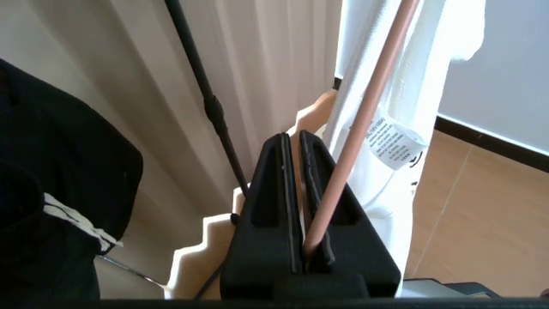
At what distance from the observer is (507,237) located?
3.576 ft

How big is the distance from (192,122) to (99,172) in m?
0.38

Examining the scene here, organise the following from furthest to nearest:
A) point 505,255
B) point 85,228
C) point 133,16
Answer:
1. point 505,255
2. point 133,16
3. point 85,228

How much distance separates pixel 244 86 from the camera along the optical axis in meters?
0.95

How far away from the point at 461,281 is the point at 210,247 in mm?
981

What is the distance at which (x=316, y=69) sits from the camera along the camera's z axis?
1.35 meters

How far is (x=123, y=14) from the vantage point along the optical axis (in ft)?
1.72

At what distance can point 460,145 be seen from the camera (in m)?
1.39

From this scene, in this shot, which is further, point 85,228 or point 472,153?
point 472,153

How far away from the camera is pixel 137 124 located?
2.229ft

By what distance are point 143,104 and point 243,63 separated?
353mm

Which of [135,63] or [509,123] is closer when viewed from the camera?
[135,63]

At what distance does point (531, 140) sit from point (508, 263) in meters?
0.55

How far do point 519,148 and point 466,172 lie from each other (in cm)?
23.8

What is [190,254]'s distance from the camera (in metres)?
1.18

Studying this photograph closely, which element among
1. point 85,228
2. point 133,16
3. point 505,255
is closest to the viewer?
point 85,228

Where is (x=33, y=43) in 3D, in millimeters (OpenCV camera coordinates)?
(-379, -174, 438)

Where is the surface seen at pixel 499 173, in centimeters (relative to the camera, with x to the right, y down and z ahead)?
(104.4, 9.4, 126.3)

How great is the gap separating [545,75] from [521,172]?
468 millimetres

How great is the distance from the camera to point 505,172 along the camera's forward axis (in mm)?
1265

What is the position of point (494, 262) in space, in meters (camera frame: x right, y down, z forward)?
(0.844, 0.414, 1.043)

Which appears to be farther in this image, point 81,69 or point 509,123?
point 509,123

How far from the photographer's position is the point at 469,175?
50.47 inches
